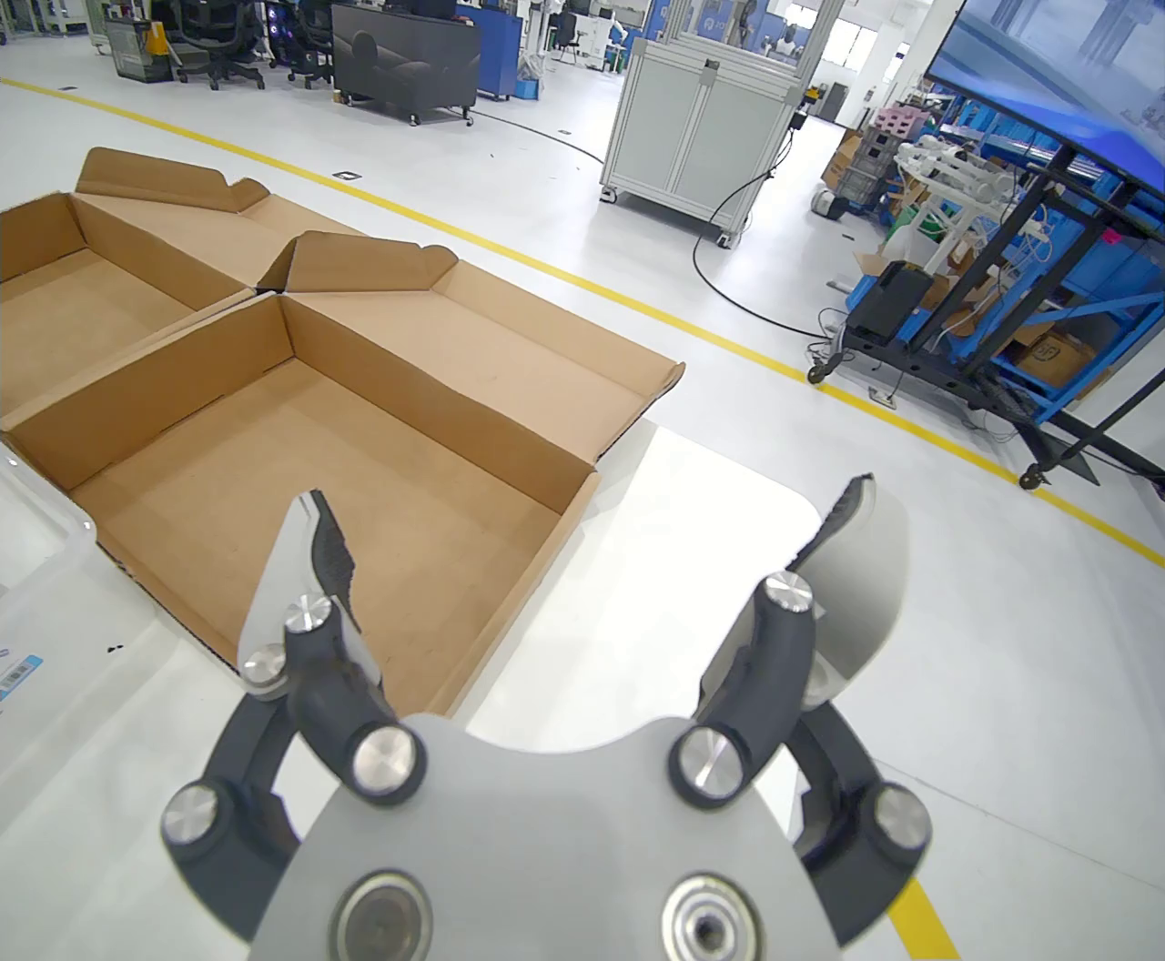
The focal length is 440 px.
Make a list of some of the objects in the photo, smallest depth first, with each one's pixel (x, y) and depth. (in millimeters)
1. open cardboard box: [453, 420]; 371 mm
2. gray metal cabinet: [700, 120]; 2323 mm
3. black office chair: [227, 32]; 2747 mm
4. black office chair: [312, 31]; 3016 mm
5. blue cabinet: [501, 32]; 3694 mm
6. black office chair: [565, 41]; 6254 mm

